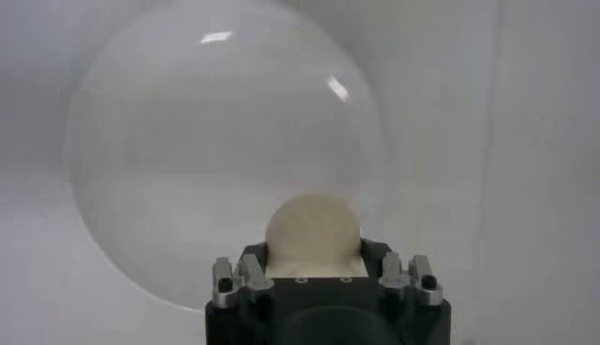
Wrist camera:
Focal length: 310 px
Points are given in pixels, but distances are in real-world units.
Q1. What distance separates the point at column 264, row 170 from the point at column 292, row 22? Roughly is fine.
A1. 15 centimeters

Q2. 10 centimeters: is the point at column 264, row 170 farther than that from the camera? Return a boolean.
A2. true

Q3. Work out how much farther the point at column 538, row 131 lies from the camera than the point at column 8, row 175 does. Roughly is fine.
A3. 18 centimeters

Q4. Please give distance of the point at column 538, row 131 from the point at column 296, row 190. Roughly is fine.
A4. 38 centimeters

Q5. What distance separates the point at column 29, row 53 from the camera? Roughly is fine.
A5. 27 centimeters

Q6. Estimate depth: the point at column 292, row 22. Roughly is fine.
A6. 31 centimeters

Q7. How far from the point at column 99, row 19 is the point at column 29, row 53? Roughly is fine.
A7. 7 centimeters

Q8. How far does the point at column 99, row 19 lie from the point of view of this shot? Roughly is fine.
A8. 28 centimeters

